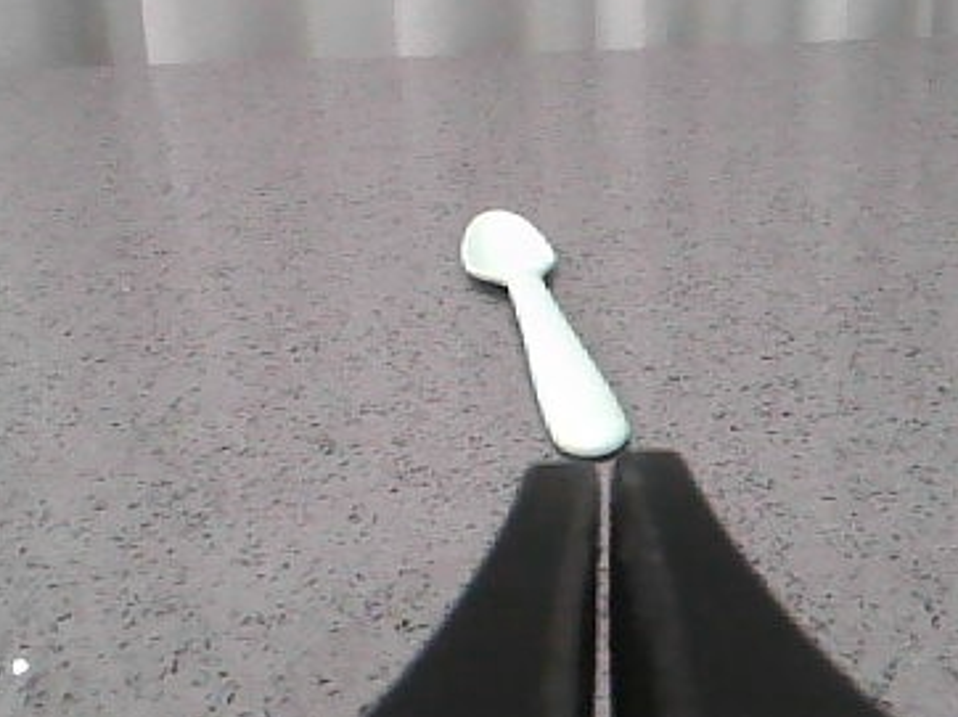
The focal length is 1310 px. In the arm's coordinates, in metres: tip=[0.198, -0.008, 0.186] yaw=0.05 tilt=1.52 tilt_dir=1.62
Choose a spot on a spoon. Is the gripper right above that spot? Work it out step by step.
Spoon: pixel (541, 326)
Spot straight below the gripper: below the image
Error right in the image ≈ -0.014 m
Error up in the image ≈ 0.263 m
Image right, in the arm's axes = (cos(yaw), sin(yaw)) = (cos(0.05), sin(0.05)) = (0.999, 0.050)
Image up, in the arm's axes = (-sin(yaw), cos(yaw)) = (-0.050, 0.999)
Move = error right · image right + error up · image up = -0.014 · (0.999, 0.050) + 0.263 · (-0.050, 0.999) = (-0.027, 0.262) m
New position = tip + move = (0.198, -0.008) + (-0.027, 0.262) = (0.171, 0.254) m
Distance to move = √((-0.027)² + 0.262²) = 0.263 m
Lined up (within 0.02 m)? 0.263 ≥ 0.02, so no
